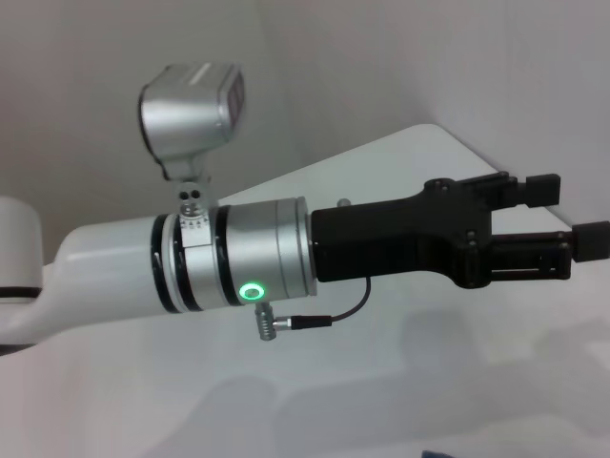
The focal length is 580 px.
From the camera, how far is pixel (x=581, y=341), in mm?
Close to 455 mm.
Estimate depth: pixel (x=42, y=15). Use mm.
It's about 1217 mm away.
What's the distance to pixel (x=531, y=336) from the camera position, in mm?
Estimated at 469 mm.
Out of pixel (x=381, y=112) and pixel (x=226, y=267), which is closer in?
I'd say pixel (x=226, y=267).
